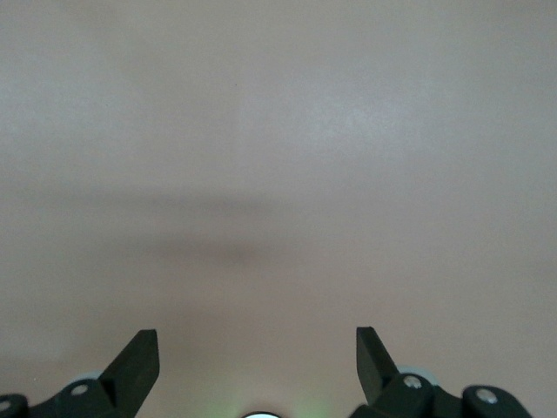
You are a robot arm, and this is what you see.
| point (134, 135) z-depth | 24.7 inches. |
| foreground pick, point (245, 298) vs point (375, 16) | Point (375, 16). |
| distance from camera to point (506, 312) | 25.6 inches. |
